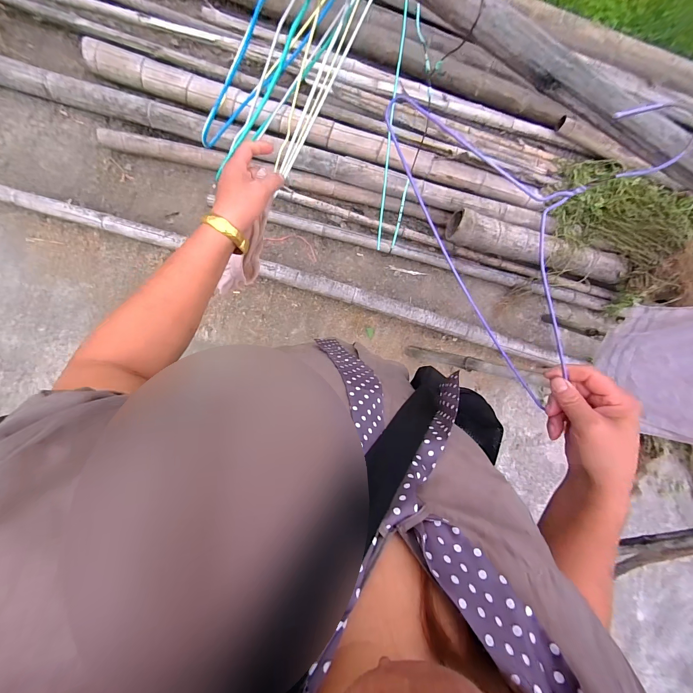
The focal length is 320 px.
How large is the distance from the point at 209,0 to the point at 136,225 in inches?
45.66

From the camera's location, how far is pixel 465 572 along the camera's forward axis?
184 millimetres

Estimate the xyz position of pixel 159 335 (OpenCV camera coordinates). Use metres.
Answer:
(-0.207, -0.012, 0.353)

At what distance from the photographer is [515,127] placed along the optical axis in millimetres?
1705

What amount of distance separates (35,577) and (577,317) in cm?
210.1

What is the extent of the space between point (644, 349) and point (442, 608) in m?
0.976

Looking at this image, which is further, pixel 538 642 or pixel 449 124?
pixel 449 124

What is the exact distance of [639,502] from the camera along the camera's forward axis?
1824mm

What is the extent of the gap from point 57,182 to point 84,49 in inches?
22.25

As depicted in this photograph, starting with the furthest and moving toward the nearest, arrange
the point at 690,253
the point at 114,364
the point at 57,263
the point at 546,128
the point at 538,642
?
the point at 546,128, the point at 690,253, the point at 57,263, the point at 114,364, the point at 538,642

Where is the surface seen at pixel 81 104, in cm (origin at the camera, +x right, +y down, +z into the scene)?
(-111.2, -101.5, 133.6)

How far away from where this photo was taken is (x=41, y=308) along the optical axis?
4.279 feet

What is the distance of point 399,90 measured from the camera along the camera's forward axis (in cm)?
159.0

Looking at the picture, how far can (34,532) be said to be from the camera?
0.433 ft

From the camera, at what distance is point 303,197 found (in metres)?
1.497

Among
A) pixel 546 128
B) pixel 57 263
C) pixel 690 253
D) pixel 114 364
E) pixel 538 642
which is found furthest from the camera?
pixel 546 128

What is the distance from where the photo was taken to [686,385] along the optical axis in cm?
71.7

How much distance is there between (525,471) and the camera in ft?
5.190

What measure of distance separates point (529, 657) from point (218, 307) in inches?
57.48

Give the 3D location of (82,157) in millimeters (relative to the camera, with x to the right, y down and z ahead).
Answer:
(-1184, -847, 1431)

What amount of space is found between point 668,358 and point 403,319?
0.922m
